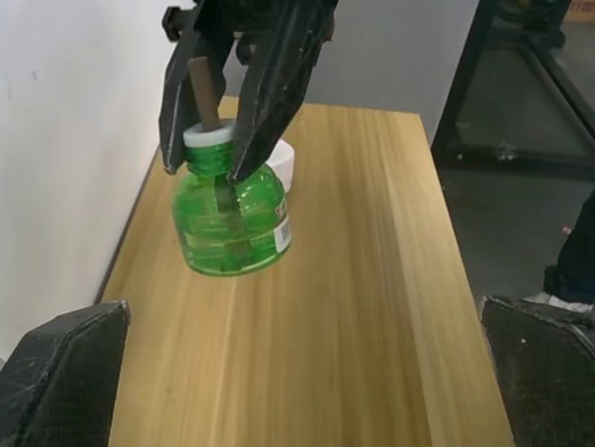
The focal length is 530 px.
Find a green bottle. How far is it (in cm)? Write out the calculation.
Location: (231, 225)
Edges: (217, 130), (239, 273)
Size in the image = √((239 − 217)² + (273 − 130)²) = 145 px
Physical size ≈ 5.4 cm
Distance from the camera = focal length × physical size ÷ size in the image = 530 × 5.4 ÷ 145 = 19.7 cm
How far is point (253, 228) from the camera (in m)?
0.191
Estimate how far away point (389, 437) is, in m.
0.330
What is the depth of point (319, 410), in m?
0.342
